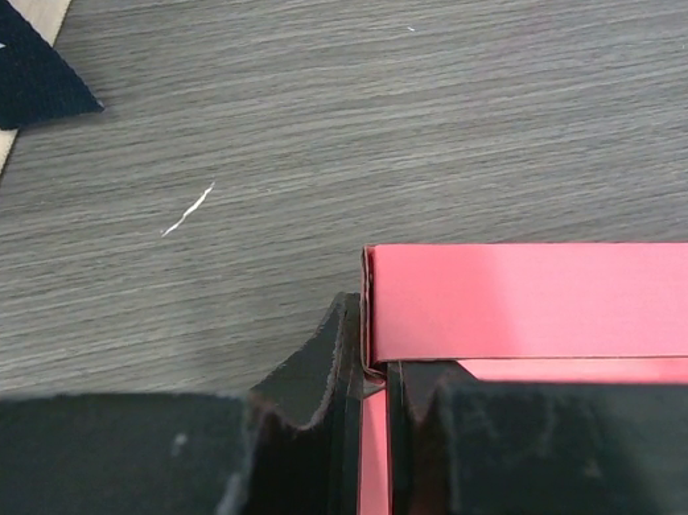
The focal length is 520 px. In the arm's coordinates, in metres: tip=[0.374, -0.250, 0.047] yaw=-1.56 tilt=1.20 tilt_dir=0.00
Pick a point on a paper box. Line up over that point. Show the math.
Paper box: pixel (556, 300)
Spot straight below the gripper: (373, 311)
Error right in the picture ≈ 0.034 m
Error up in the picture ≈ -0.008 m, after correcting for the viewing angle (in raw pixels, the point is above the landing spot)
Picture right, in the arm's axes = (cos(yaw), sin(yaw)) = (cos(-1.56), sin(-1.56)) = (0.011, -1.000)
Picture up, in the arm's axes = (-sin(yaw), cos(yaw)) = (1.000, 0.011)
Move = error right * picture right + error up * picture up = 0.034 * (0.011, -1.000) + (-0.008) * (1.000, 0.011) = (-0.008, -0.034) m
Goal = tip + move = (0.374, -0.250) + (-0.008, -0.034) = (0.366, -0.284) m
Distance to move = sqrt((-0.008)^2 + (-0.034)^2) = 0.035 m
Already lined up (within 0.02 m)? 0.035 >= 0.02, so no
